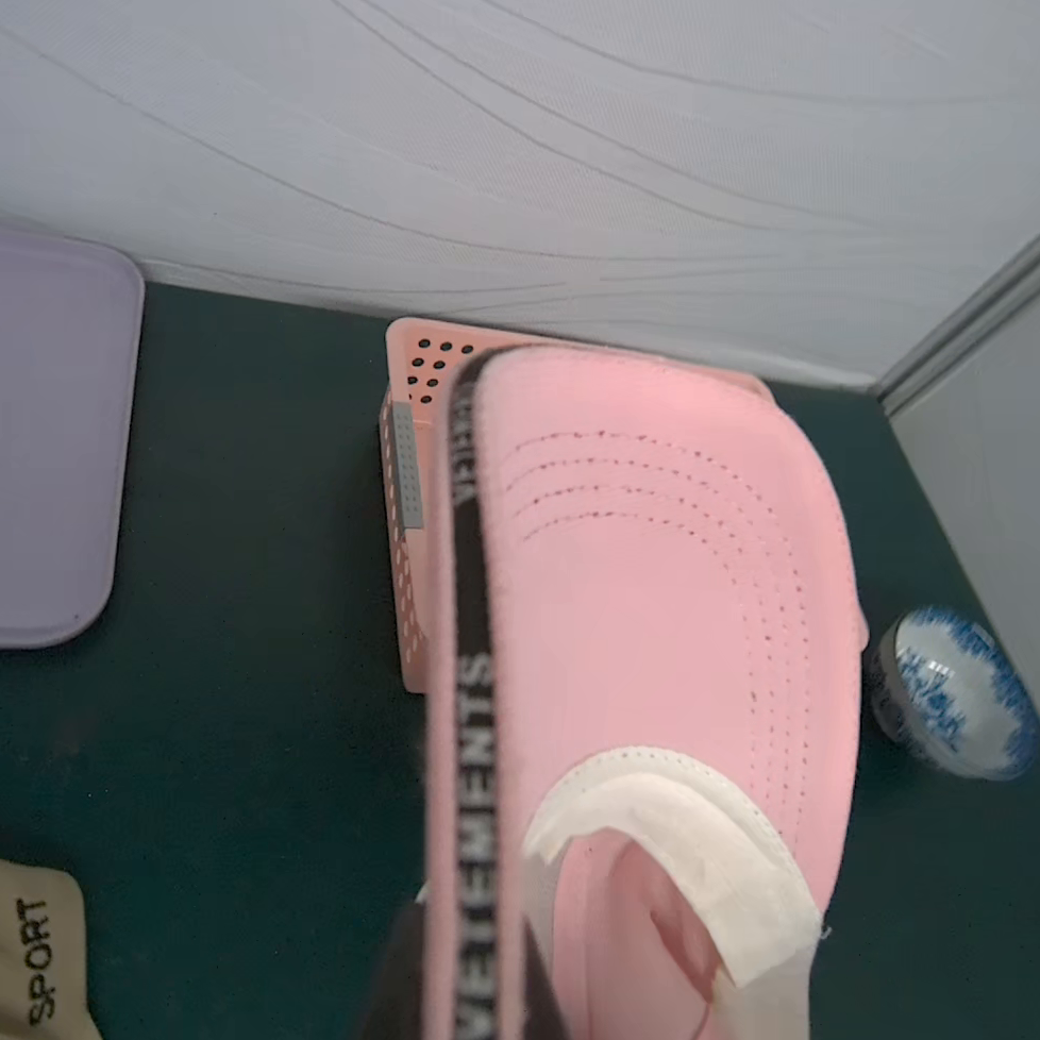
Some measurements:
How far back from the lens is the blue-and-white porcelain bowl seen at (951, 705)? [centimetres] It's roughly 53.0 cm from the lens.
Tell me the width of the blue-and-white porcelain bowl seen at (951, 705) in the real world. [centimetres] About 12.7 cm.
